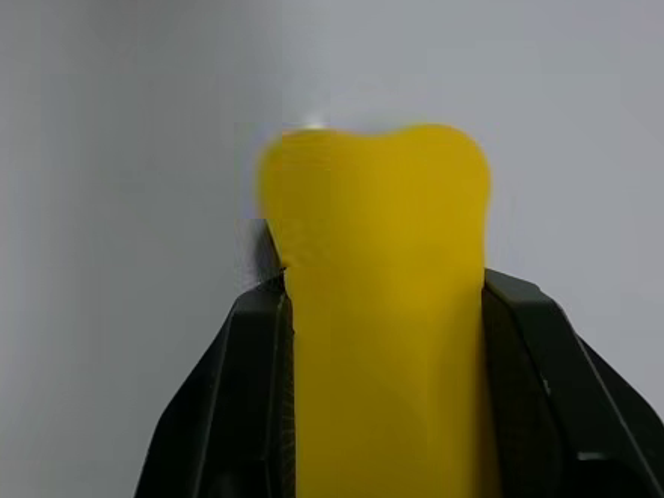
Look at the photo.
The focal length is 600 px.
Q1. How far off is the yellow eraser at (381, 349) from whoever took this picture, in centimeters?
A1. About 8.6 centimeters.

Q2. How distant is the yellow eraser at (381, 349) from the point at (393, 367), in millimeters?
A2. About 3 millimeters.

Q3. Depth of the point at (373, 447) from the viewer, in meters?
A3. About 0.083 meters.

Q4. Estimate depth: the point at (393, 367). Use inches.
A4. About 3.4 inches.

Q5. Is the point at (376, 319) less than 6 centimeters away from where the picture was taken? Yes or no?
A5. No.

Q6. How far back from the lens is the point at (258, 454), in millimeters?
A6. About 61 millimeters.

